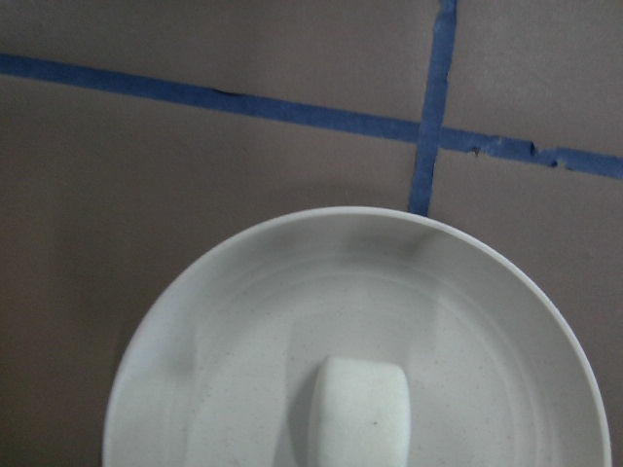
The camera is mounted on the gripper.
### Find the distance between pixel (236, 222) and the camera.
21cm

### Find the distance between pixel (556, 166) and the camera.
21cm

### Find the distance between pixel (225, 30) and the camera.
21cm

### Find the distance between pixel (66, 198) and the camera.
21cm

